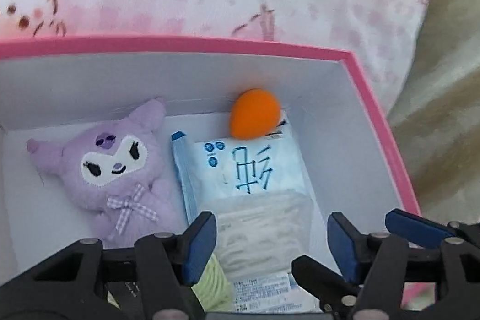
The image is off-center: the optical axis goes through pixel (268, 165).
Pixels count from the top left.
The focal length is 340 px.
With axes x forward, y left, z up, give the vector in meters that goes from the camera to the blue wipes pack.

(0.287, 0.014, -0.028)

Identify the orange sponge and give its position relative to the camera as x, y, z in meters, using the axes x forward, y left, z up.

(0.278, 0.011, 0.021)

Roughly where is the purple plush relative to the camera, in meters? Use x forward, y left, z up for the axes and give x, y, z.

(0.210, 0.102, -0.026)

